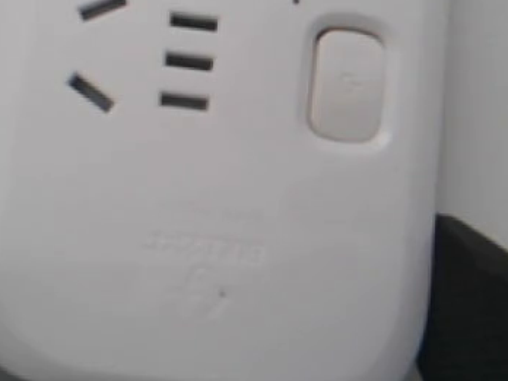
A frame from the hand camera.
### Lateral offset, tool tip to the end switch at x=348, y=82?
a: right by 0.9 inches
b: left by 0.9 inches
a

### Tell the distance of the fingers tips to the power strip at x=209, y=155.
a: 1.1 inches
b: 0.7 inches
a

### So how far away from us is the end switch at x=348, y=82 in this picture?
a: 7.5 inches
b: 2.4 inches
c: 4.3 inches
c

